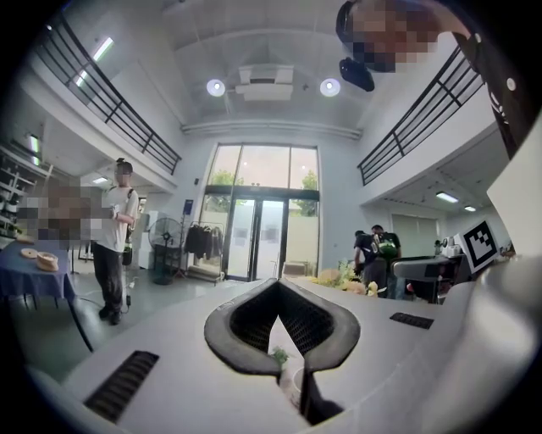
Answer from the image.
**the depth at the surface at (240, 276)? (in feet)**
10.1 feet.

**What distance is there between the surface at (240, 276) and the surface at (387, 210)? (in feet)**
15.2 feet.

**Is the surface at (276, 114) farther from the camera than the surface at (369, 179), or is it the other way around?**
The surface at (276, 114).

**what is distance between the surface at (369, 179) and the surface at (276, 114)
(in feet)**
11.5 feet.

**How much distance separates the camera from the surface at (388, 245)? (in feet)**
4.3 feet.

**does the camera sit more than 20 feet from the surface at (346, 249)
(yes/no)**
No.

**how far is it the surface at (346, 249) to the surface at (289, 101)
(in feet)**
15.3 feet.

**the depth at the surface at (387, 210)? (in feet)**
10.3 feet.

